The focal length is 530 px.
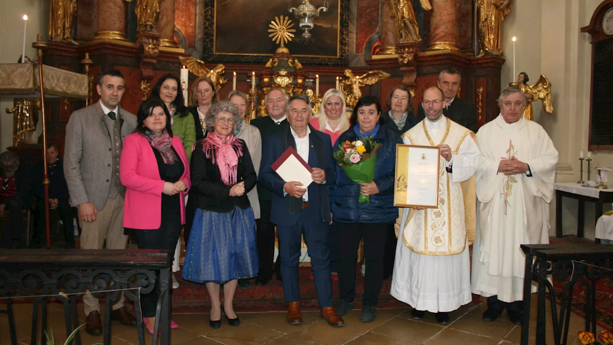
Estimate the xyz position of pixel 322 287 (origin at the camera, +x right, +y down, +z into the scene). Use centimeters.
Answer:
(12, 92, 419)

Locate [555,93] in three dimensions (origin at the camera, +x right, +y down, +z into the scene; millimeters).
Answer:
(3894, -1238, 8211)

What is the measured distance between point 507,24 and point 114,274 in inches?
340

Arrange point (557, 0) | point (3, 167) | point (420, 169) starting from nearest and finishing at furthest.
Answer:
point (420, 169), point (3, 167), point (557, 0)

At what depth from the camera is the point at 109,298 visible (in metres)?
2.78

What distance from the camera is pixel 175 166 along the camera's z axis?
3.93 metres

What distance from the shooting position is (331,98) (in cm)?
470

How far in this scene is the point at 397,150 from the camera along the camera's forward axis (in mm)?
4062

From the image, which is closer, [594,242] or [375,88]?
[594,242]

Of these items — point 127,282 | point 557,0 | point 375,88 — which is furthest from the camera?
point 375,88

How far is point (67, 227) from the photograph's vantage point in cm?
680

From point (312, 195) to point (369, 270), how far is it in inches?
30.5

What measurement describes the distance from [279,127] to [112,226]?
5.60 feet

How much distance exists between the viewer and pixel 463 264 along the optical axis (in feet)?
14.2

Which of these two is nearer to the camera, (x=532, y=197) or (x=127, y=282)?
(x=127, y=282)

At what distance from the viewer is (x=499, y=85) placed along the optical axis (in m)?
9.30

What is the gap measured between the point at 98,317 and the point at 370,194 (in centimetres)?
229

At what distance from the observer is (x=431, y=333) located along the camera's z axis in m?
4.06

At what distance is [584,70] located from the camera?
26.7ft

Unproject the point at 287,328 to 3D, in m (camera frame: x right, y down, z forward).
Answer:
(-0.15, 1.23, 4.15)

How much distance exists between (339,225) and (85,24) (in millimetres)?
7018

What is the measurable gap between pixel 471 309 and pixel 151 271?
305 centimetres
